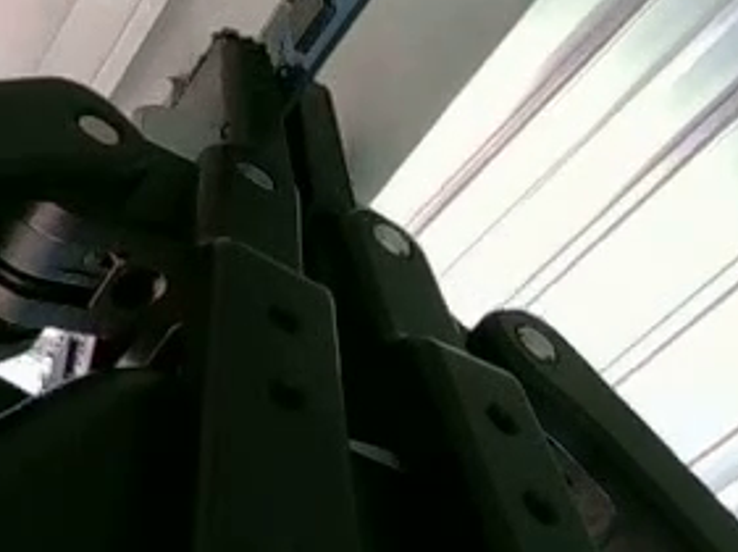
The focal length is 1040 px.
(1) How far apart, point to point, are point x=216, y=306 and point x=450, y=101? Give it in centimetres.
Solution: 17.1 centimetres
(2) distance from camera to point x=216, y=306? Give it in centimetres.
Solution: 9.4 centimetres
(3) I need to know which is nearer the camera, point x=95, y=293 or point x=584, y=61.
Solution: point x=95, y=293
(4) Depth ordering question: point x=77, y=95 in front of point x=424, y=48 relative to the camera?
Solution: yes
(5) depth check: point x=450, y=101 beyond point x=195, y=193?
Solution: yes
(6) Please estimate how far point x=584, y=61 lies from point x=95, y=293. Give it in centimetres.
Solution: 17.7 centimetres
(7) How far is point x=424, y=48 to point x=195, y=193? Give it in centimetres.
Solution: 13.8 centimetres
